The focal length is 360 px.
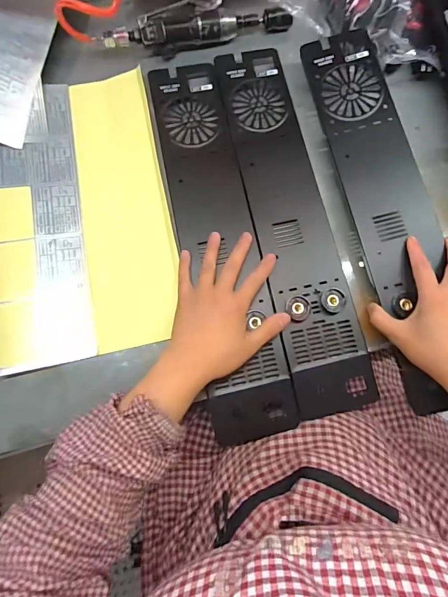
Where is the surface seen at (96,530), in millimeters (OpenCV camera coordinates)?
(-101, 183, 322)

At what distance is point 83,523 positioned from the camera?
1.044 ft

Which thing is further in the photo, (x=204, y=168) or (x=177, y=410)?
(x=204, y=168)

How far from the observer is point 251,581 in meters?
0.240

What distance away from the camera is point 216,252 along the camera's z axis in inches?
16.98

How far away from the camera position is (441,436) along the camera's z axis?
504mm

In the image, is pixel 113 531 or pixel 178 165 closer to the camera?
pixel 113 531

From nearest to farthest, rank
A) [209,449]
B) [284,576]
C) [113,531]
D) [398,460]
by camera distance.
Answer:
[284,576]
[113,531]
[398,460]
[209,449]

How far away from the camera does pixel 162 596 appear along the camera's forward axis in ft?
0.910

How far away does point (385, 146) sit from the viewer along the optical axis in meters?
0.430

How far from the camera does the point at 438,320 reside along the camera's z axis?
14.37 inches

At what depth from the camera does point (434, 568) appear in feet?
0.785

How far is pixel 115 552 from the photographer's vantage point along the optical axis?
1.109ft

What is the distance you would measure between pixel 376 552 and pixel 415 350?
19.8cm

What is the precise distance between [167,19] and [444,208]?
1.576ft

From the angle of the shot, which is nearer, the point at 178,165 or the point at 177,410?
the point at 177,410

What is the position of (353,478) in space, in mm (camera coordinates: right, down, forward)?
(134, 180, 382)

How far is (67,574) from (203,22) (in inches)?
24.56

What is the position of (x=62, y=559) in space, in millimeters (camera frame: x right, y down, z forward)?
(-121, 195, 308)

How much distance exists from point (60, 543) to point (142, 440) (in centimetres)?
8.8

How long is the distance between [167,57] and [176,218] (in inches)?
10.28

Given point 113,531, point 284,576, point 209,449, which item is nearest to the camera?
point 284,576

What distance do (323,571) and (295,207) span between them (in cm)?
35.8
